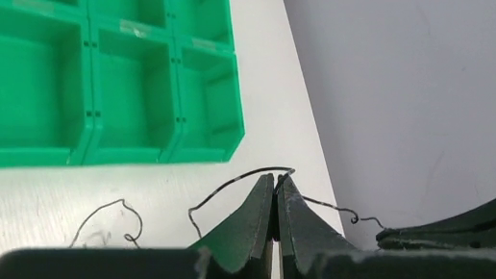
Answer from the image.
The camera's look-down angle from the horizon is 46°.
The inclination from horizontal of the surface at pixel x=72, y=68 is 87°.
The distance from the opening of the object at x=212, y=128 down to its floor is 7.6cm.
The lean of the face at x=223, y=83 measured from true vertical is 4°.
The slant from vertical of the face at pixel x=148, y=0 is 6°.
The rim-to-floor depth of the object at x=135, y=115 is 7.4cm.
